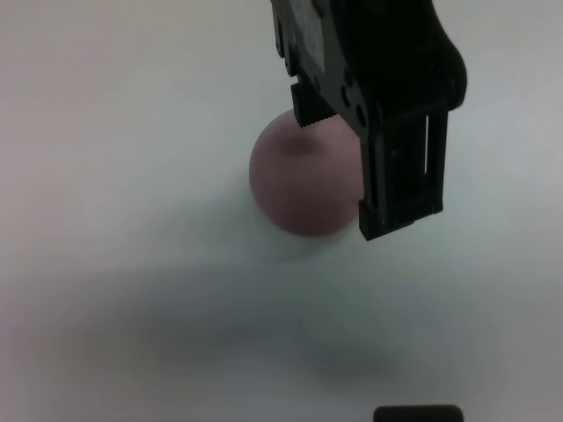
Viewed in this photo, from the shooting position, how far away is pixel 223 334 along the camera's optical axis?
0.29m

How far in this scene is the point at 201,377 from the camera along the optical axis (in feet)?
0.93

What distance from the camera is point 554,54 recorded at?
0.30 meters

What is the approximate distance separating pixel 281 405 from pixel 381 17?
20.1 cm

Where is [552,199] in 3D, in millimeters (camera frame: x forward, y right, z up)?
(285, 142, 9)

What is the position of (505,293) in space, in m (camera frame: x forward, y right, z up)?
(0.276, 0.114, -0.039)

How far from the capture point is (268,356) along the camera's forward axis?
283 mm

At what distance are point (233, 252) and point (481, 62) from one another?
178mm

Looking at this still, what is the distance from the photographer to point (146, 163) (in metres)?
0.32

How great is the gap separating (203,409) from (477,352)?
13.9 cm

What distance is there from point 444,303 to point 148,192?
0.18 metres

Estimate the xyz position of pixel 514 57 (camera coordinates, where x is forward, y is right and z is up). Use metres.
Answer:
(0.306, 0.131, 0.090)

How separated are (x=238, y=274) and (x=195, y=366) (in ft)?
0.18

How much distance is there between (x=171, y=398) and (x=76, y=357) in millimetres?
60

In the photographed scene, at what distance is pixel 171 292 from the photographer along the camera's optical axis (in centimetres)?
30.1

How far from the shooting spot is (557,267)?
275mm

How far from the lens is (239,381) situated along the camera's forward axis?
0.915ft

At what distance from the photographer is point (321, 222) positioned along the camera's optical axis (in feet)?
0.96
